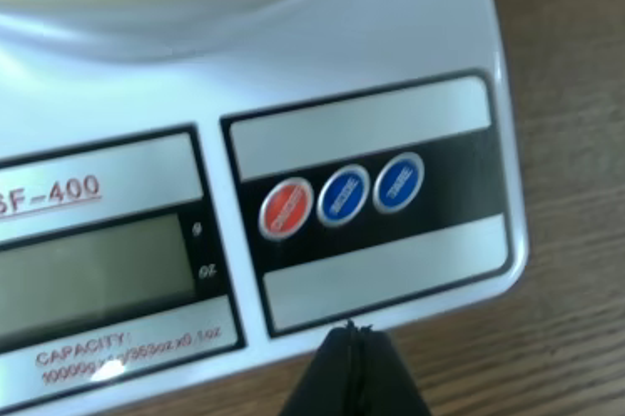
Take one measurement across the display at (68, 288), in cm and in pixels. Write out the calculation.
True size ≈ 1.9 cm
Opposite edges: (58, 240), (76, 321)
Apparent size = √((76 − 58)² + (321 − 240)²) = 83 px
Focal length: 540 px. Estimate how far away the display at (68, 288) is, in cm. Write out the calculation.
Depth = focal length × true size ÷ apparent size = 540 × 1.9 ÷ 83 = 12.4 cm
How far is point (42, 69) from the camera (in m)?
0.113
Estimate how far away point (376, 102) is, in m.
0.132
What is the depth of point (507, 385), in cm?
16.3
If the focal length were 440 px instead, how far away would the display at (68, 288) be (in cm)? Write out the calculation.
Depth = focal length × true size ÷ apparent size = 440 × 1.9 ÷ 83 = 10.1 cm
